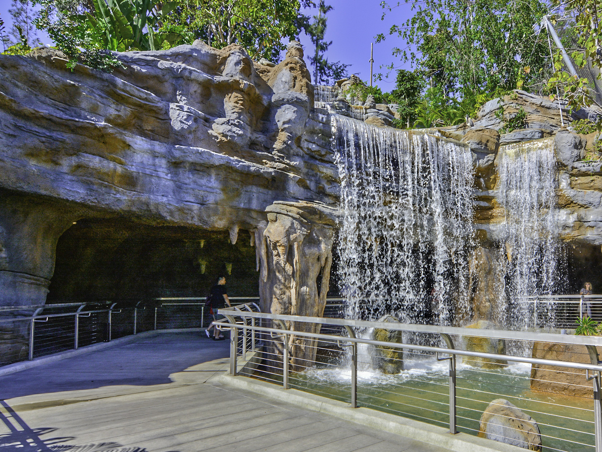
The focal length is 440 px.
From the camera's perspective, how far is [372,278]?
14.1 m

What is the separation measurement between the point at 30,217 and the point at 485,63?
80.4ft

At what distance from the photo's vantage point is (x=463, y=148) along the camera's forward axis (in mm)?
14045

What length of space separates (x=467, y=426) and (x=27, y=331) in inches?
334

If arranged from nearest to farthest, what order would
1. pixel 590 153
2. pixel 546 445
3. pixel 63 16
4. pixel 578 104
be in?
pixel 546 445 < pixel 578 104 < pixel 590 153 < pixel 63 16

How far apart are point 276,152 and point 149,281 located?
7.98 meters

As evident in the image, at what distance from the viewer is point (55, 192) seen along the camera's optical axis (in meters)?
9.04

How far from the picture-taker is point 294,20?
103 feet

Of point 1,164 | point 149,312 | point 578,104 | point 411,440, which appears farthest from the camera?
point 149,312

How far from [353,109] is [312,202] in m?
11.5

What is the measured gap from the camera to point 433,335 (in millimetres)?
13538

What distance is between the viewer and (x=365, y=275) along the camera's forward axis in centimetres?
1389

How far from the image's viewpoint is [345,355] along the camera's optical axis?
11450 millimetres

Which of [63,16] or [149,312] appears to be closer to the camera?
[149,312]

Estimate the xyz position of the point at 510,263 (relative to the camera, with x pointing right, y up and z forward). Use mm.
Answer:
(7117, -1284, 14692)

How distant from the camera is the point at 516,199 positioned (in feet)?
47.1

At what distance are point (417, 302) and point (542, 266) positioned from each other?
4.50 m

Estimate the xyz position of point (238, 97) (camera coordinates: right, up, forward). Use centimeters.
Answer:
(-154, 318, 1112)

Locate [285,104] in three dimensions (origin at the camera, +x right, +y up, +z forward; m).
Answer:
(-0.39, 3.15, 11.55)

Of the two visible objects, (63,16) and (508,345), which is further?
(63,16)

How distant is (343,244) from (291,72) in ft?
16.1

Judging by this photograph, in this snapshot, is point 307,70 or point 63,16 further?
point 63,16

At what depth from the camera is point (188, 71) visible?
35.7 feet
